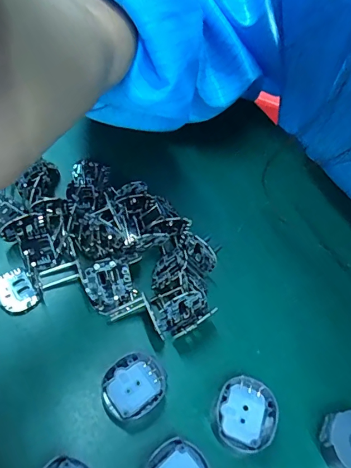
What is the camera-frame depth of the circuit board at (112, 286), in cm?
21.5
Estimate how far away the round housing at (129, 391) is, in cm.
19.1
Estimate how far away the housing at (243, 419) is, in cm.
18.5
